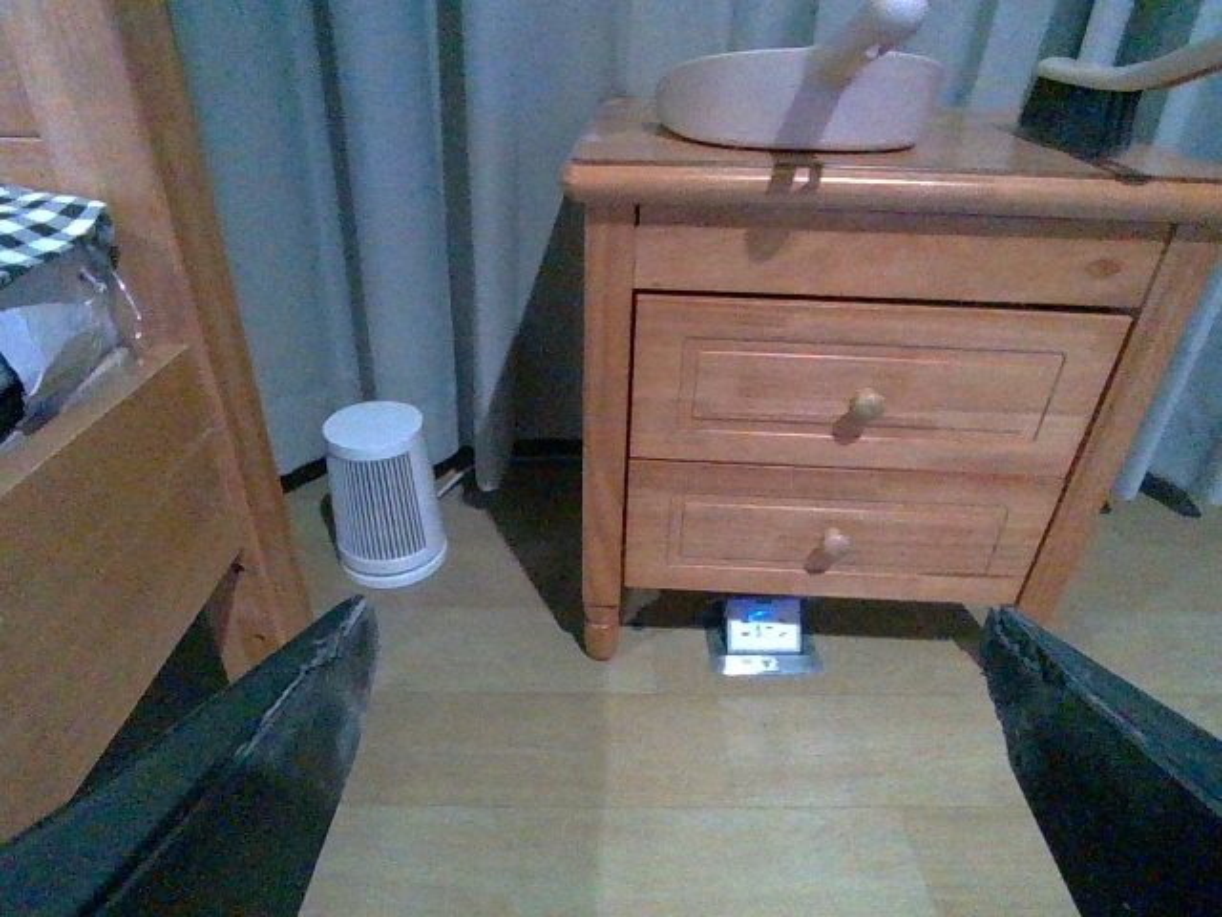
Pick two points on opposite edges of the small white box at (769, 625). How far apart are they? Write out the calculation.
Physical size ≈ 7.9 cm
Edge pixels: (726, 625), (800, 625)
Size in the image = 800 - 726 = 74 px
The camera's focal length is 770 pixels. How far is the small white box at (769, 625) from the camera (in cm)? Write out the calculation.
Depth = focal length × physical size / size in the image = 770 × 7.9 / 74 = 82.2 cm
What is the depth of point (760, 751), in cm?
70.3
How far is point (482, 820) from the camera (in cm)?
64.2
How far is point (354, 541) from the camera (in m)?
0.858
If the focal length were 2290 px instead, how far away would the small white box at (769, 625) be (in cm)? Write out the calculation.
Depth = focal length × physical size / size in the image = 2290 × 7.9 / 74 = 244.5 cm
